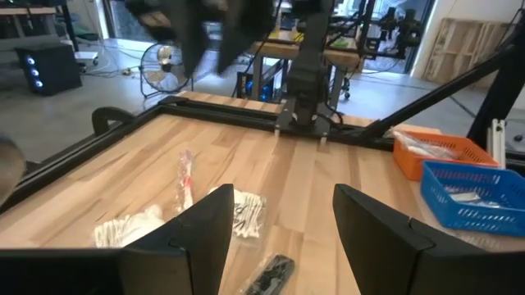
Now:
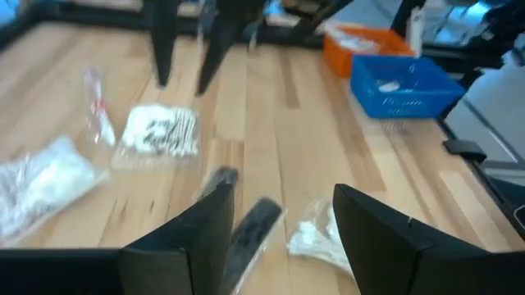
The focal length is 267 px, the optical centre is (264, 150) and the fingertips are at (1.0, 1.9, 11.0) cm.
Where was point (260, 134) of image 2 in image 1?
[320, 229]
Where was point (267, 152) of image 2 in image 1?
[325, 249]
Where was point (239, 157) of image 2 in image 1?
[298, 248]
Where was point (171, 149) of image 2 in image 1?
[237, 228]
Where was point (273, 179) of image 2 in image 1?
[328, 282]
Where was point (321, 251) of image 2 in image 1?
out of view
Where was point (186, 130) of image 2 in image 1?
[252, 213]
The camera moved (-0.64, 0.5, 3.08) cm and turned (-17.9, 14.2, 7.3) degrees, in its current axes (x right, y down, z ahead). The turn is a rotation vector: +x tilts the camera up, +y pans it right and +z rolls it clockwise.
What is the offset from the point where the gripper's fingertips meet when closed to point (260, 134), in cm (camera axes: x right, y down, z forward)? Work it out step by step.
Same point in image 1: (320, 229)
Lens distortion: small
Without the rotation = (320, 229) rotated by (17.9, -14.2, -7.3) degrees = (256, 139)
Disparity in y = 139 - 134 = 5 px, too small to triangulate
Depth ≈ 36.8 cm
Right of the camera = (x - centre x) * depth / focal length = (260 - 264) * 36.8 / 267 = -0.6 cm
Down from the camera = (y - centre y) * depth / focal length = (134 - 150) * 36.8 / 267 = -2.2 cm
Offset = (right, down, depth) - fingertips = (-0.6, -2.2, 36.8) - (1.0, 1.9, 11.0) = (-1.6, -4.1, 25.8) cm
If I closed now, would that point be between the fingertips? no
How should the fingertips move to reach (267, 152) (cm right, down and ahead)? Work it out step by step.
Same point in image 1: (325, 249)
Lens distortion: small
Without the rotation = (325, 249) rotated by (17.9, -14.2, -7.3) degrees = (262, 156)
Disparity in x = 262 - 267 = -5 px, too small to triangulate
Depth ≈ 34.7 cm
Right of the camera ≈ 0.5 cm
Down from the camera ≈ 0.4 cm
Offset = (right, down, depth) - fingertips = (0.5, 0.4, 34.7) - (1.0, 1.9, 11.0) = (-0.5, -1.5, 23.7) cm
If I closed now, would that point be between the fingertips? no
